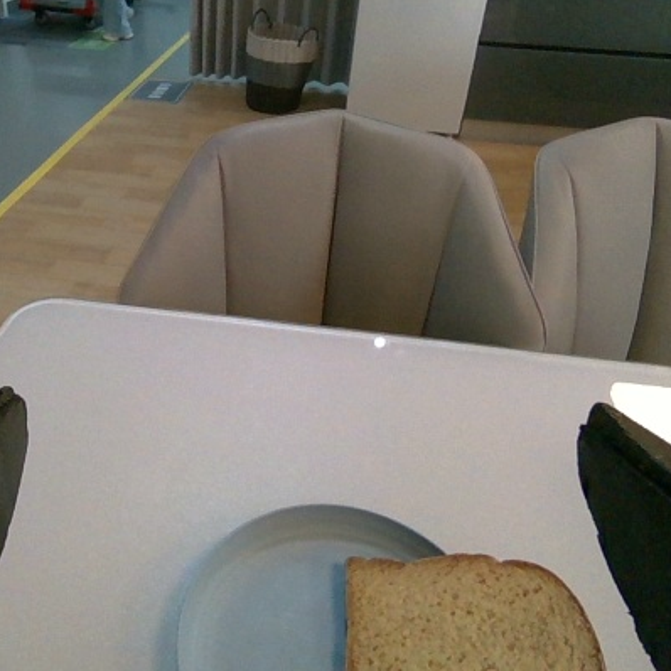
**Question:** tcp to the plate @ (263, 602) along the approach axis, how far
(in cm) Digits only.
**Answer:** 19.8

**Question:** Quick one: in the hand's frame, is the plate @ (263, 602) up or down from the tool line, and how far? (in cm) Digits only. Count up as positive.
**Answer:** -33.8

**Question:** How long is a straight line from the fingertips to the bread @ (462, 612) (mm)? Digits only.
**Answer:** 367

